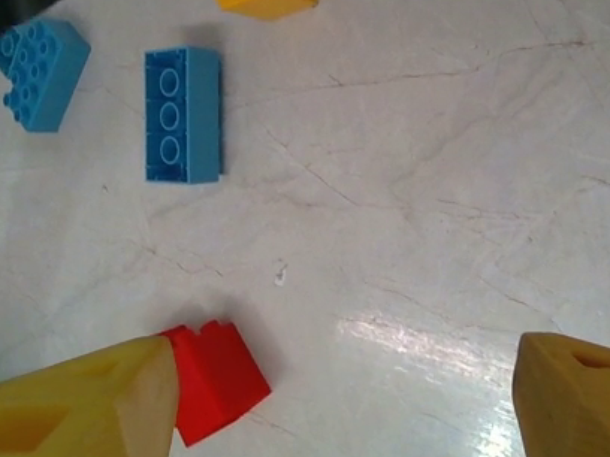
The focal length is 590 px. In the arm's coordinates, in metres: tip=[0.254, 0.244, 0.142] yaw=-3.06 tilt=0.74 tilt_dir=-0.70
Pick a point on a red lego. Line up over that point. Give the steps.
Red lego: pixel (214, 383)
Spot straight below the gripper: (550, 258)
Offset right in the image ~ -0.139 m
Offset up in the image ~ -0.063 m
Image right, in the arm's axes = (cos(yaw), sin(yaw)) = (cos(-3.06), sin(-3.06)) = (-0.997, -0.082)
Image up, in the arm's axes = (-sin(yaw), cos(yaw)) = (0.082, -0.997)
Move = offset right * image right + offset up * image up = -0.139 * (-0.997, -0.082) + (-0.063) * (0.082, -0.997) = (0.133, 0.074) m
Target = tip + move = (0.254, 0.244) + (0.133, 0.074) = (0.387, 0.318) m
Length of the move = sqrt(0.133**2 + 0.074**2) = 0.152 m
Lined up before moving (within 0.02 m)? 0.152 >= 0.02, so no
